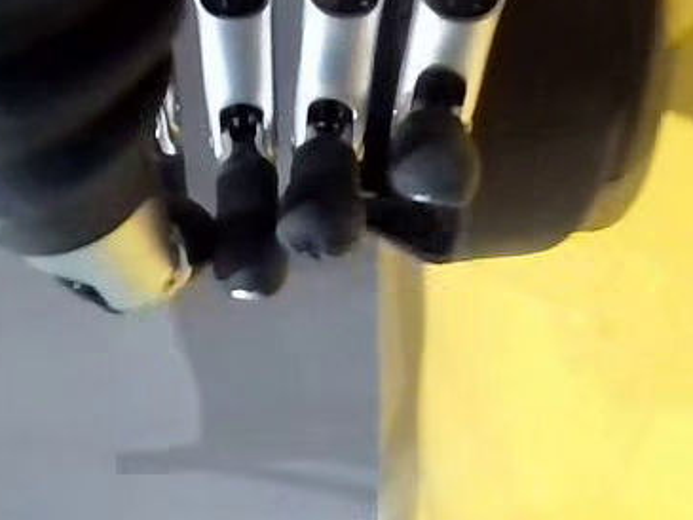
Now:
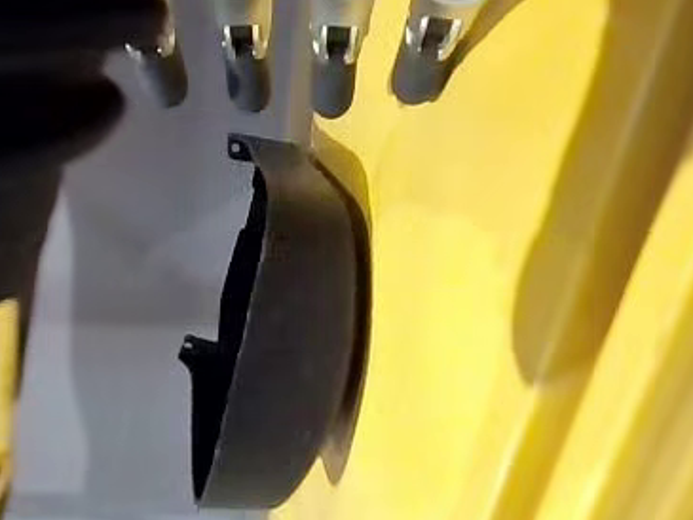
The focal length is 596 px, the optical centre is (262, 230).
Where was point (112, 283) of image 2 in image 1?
hidden
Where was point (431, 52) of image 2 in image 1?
on the gripper
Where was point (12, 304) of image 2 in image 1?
on the gripper
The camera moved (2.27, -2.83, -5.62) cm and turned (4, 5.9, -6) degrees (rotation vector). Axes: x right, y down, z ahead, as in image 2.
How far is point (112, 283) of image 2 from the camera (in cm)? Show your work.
Match in image 1: hidden, so can't triangulate
Depth by eye ≈ 76.2 cm
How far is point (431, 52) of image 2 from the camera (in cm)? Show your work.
Match in image 1: it moves with the camera, so can't triangulate
Depth by eye ≈ 15.9 cm
